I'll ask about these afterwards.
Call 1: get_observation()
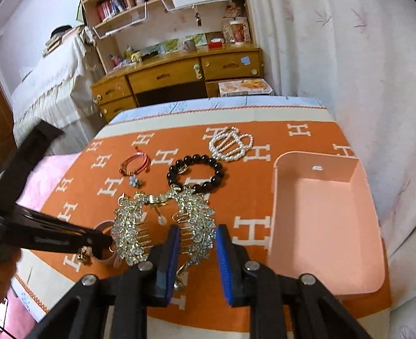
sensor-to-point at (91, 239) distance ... 6.3 inches.
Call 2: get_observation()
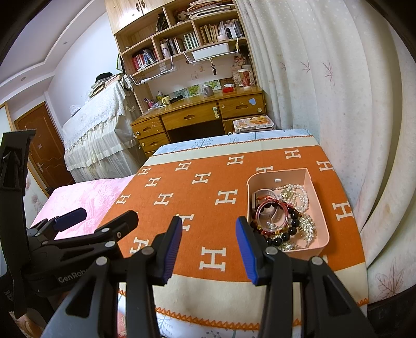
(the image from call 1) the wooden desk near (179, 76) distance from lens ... 40.8 inches.
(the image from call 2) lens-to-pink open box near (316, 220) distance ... 8.8 inches.
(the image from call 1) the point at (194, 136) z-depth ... 15.4 inches.
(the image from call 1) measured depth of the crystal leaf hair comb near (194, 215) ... 5.1 inches.
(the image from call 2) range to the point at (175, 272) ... 9.6 inches.
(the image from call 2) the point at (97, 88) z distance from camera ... 50.5 inches.
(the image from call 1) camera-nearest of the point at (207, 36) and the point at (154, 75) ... The point at (154, 75).
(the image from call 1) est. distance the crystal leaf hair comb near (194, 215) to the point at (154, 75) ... 45.4 inches.
